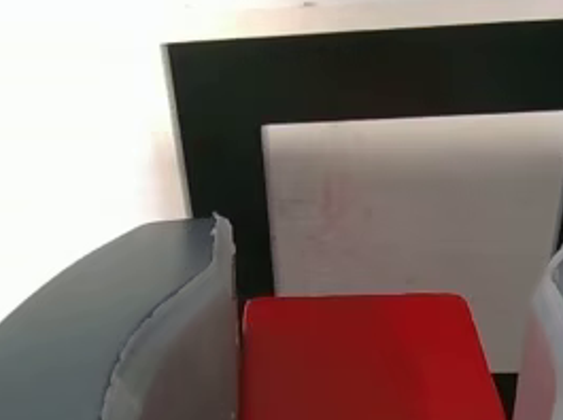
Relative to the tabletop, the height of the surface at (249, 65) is 0.00 m.
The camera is 0.15 m above the tabletop.
